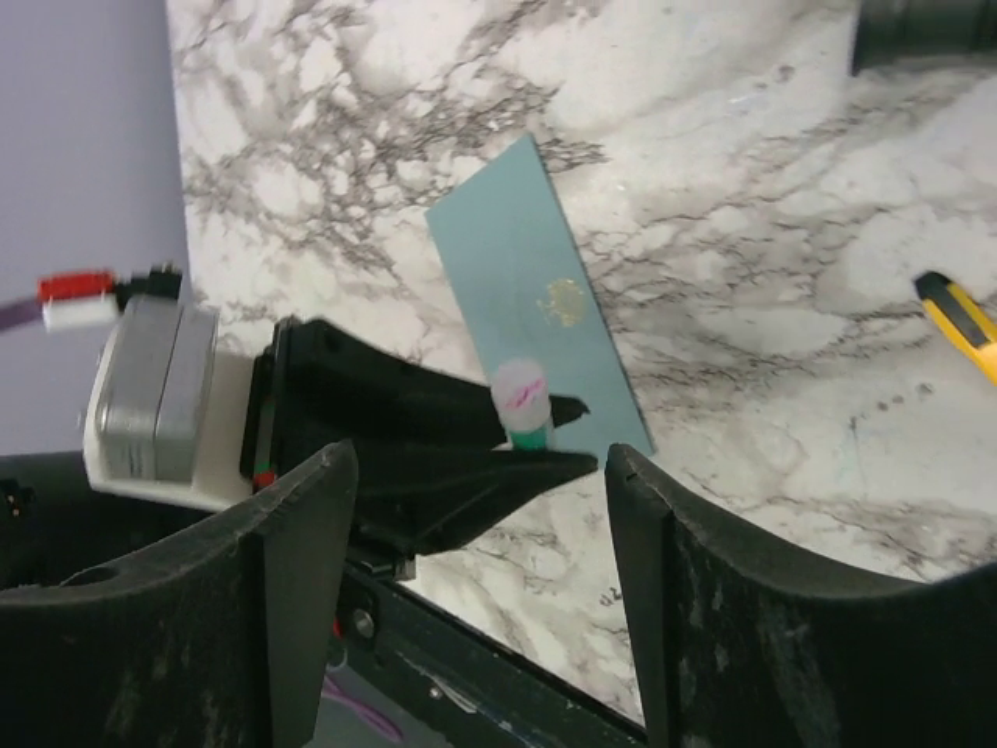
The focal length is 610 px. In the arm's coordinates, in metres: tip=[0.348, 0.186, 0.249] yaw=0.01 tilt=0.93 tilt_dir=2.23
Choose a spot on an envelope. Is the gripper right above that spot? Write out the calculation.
Envelope: at (539, 296)
Where the gripper would land: (769, 351)
Offset right in the picture ≈ -0.149 m
Offset up in the picture ≈ 0.026 m
Picture right, in the arm's axes = (cos(yaw), sin(yaw)) = (cos(0.01), sin(0.01)) = (1.000, 0.010)
Picture up, in the arm's axes = (-sin(yaw), cos(yaw)) = (-0.010, 1.000)
Move = offset right × picture right + offset up × picture up = -0.149 × (1.000, 0.010) + 0.026 × (-0.010, 1.000) = (-0.149, 0.025) m
New position = tip + move = (0.348, 0.186) + (-0.149, 0.025) = (0.199, 0.211) m
Distance to move = √((-0.149)² + 0.025²) = 0.151 m
Lined up (within 0.02 m)? 0.151 ≥ 0.02, so no
